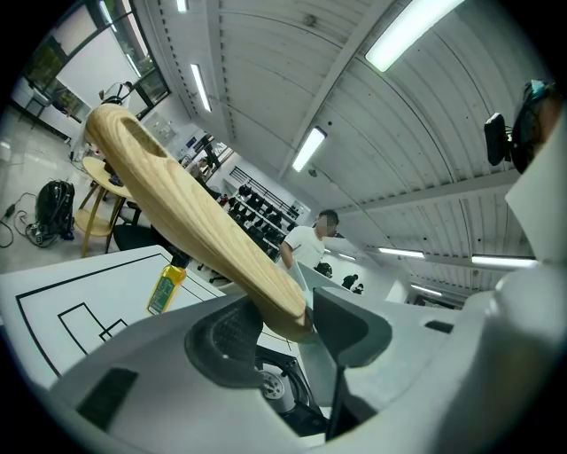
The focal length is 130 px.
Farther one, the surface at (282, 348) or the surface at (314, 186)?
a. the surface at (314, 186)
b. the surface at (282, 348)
a

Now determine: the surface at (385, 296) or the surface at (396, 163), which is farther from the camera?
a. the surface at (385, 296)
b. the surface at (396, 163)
a

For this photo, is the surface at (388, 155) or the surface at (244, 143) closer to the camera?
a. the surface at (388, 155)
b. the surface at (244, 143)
a

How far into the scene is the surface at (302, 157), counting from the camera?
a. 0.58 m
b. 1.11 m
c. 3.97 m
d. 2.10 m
d

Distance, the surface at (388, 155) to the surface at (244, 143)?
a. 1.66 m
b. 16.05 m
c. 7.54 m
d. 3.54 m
d

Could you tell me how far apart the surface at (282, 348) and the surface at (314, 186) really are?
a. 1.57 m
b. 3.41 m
b

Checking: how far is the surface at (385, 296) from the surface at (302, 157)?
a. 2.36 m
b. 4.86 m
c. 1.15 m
b

